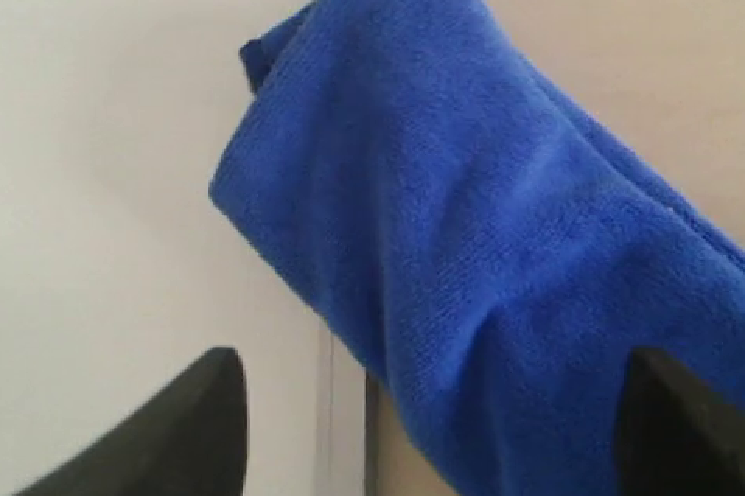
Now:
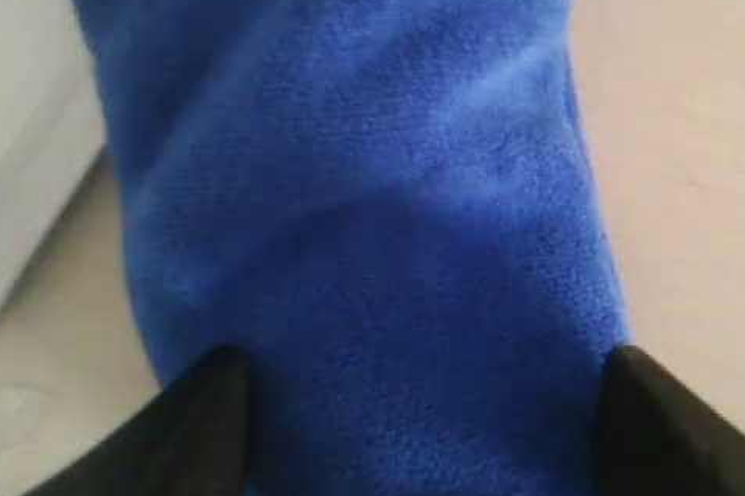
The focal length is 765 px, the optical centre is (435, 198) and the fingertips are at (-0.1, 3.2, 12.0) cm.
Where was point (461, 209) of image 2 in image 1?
[567, 271]
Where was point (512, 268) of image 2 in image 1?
[626, 290]
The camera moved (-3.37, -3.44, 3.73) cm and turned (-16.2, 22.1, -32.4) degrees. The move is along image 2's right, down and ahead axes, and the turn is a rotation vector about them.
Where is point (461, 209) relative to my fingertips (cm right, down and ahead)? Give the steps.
Same point in image 1: (567, 271)
Lens distortion: small
With the camera's turn undone = (567, 271) rotated by (16.2, -22.1, 32.4) degrees = (282, 38)
Parallax in x = 282 - 461 = -179 px
Pixels from centre = 282 - 435 = -153 px
Depth = (focal length * move right - pixels from centre * move ahead) / parallax = (765 * (-3.37) - (-153) * 3.73) / (-179) = (-2578.05 - (-570.69)) / (-179) = -2007.36 / (-179) = 11.2 cm
Right of the camera = (x - centre x) * depth / focal length = (461 - 435) * 11.2 / 765 = 0.4 cm
Down from the camera = (y - centre y) * depth / focal length = (209 - 198) * 11.2 / 765 = 0.2 cm
Offset = (right, down, depth) - fingertips = (0.4, 0.2, 11.2) - (-0.1, 3.2, 12.0) = (0.5, -3.0, -0.8) cm
Between the fingers? no
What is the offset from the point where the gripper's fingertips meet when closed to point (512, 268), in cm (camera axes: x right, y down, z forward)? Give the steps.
Same point in image 1: (626, 290)
Lens distortion: small
With the camera's turn undone = (626, 290) rotated by (16.2, -22.1, 32.4) degrees = (322, 86)
Parallax in x = 322 - 512 = -190 px
Pixels from centre = 322 - 435 = -113 px
Depth = (focal length * move right - pixels from centre * move ahead) / parallax = (765 * (-3.37) - (-113) * 3.73) / (-190) = (-2578.05 - (-421.49)) / (-190) = -2156.56 / (-190) = 11.4 cm
Right of the camera = (x - centre x) * depth / focal length = (512 - 435) * 11.4 / 765 = 1.1 cm
Down from the camera = (y - centre y) * depth / focal length = (268 - 198) * 11.4 / 765 = 1.0 cm
Offset = (right, down, depth) - fingertips = (1.1, 1.0, 11.4) - (-0.1, 3.2, 12.0) = (1.2, -2.2, -0.6) cm
Between the fingers? no
